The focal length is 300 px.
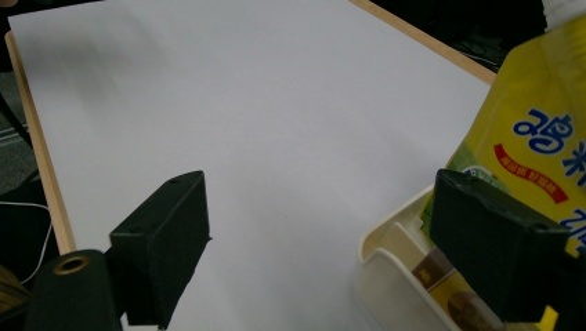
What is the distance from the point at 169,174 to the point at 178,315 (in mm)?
127

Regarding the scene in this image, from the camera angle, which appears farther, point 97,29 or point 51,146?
point 97,29

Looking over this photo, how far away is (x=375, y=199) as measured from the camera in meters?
0.282

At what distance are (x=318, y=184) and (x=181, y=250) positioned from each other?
21.9 cm

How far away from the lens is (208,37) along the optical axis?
1.431ft

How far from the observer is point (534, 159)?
14.4 centimetres

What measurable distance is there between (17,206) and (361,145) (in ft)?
1.262

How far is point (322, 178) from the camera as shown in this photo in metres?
0.293

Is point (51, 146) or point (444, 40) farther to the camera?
point (444, 40)

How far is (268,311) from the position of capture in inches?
8.48

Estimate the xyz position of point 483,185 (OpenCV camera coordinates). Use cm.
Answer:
(5.3, 0.6, 8.3)

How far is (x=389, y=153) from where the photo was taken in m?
0.320

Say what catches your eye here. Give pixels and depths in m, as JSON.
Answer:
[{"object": "yellow pouch", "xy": [532, 138], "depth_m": 0.144}, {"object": "brown packet", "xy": [444, 276], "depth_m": 0.138}]

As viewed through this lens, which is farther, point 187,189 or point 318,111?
point 318,111

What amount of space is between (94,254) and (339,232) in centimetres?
21.6

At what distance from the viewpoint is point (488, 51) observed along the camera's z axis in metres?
1.826

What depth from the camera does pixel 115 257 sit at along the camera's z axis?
0.063 metres

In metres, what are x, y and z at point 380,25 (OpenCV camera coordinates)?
(0.148, -0.235, 0.502)
